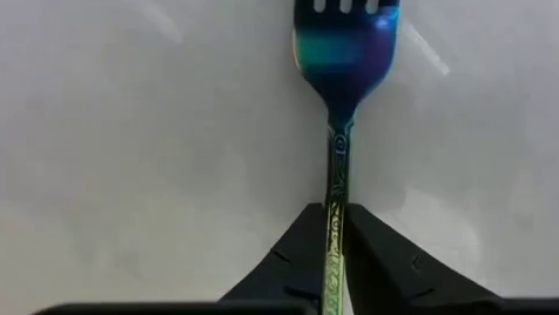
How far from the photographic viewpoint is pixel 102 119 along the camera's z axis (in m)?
0.114

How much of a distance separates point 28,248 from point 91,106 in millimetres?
54

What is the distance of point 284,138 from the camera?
0.366ft

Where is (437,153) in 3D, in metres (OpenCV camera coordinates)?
(0.047, -0.001, 0.110)

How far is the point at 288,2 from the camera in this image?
3.96 inches

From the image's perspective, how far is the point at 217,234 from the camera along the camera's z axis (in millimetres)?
123

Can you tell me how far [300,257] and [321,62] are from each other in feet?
0.164

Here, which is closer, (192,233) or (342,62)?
(342,62)

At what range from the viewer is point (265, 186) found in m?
0.117

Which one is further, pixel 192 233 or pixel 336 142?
pixel 192 233

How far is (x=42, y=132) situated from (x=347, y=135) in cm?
8.7

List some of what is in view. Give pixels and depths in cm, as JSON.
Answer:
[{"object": "iridescent fork", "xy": [336, 55], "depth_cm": 9.6}]

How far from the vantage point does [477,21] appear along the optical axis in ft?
0.324

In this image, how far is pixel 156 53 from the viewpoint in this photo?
107 millimetres

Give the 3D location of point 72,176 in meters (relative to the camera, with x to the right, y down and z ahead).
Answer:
(-0.062, 0.006, 0.120)

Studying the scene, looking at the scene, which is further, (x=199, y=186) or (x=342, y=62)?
(x=199, y=186)

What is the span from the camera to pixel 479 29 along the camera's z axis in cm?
9.9

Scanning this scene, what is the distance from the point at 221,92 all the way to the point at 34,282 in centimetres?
9.1
